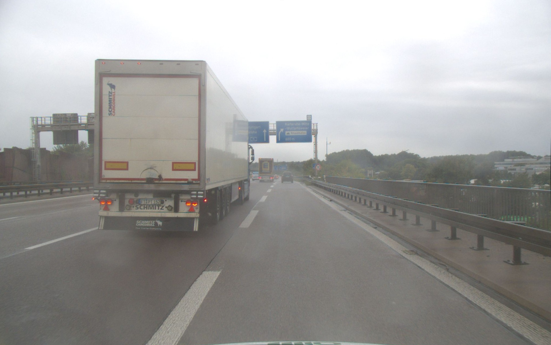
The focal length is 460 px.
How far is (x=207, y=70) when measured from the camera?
10923 mm

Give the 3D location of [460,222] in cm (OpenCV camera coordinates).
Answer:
(344, 96, 884)

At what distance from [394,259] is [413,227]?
12.3 feet

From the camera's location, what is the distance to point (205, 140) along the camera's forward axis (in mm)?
10025

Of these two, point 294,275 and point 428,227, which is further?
point 428,227

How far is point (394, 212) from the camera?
597 inches

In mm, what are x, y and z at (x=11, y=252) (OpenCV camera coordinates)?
(-5159, 1511, 8906)

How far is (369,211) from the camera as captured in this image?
17.4 meters

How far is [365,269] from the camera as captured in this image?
7.46m

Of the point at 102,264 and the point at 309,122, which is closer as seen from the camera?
the point at 102,264

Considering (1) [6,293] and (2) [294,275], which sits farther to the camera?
(2) [294,275]

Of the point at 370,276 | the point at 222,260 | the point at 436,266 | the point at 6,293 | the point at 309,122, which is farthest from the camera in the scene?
the point at 309,122

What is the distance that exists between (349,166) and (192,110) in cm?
4784

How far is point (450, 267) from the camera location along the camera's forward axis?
300 inches

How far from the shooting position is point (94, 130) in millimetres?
64067

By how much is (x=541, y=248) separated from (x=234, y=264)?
463 centimetres

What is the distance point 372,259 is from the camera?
27.4 feet

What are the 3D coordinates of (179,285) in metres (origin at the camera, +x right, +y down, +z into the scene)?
(-1.38, 1.52, 6.36)

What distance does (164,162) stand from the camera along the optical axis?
32.0 feet

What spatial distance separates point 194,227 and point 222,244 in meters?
0.69

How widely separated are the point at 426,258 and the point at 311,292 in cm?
336

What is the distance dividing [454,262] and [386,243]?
2.58m

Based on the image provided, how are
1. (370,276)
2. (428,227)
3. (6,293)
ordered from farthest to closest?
(428,227)
(370,276)
(6,293)
